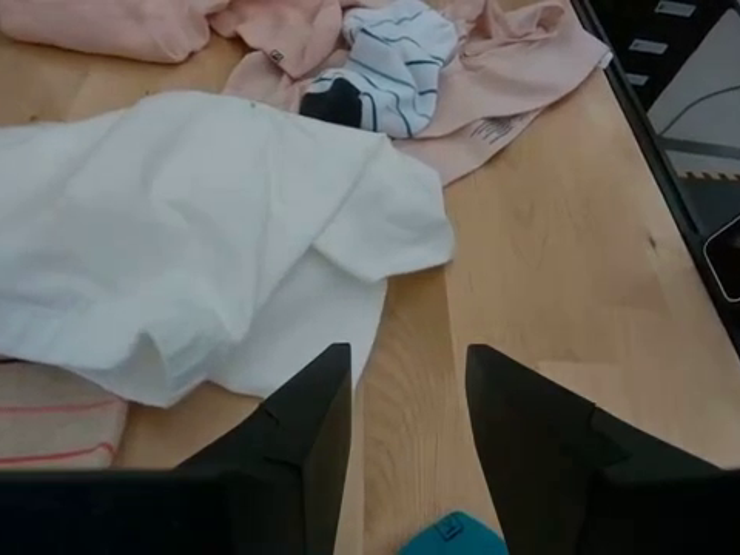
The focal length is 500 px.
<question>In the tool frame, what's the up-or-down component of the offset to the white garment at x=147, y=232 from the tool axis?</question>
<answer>0.9 centimetres up.</answer>
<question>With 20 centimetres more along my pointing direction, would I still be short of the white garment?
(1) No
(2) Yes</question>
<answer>1</answer>
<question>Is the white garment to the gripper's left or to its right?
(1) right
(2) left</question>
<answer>2</answer>
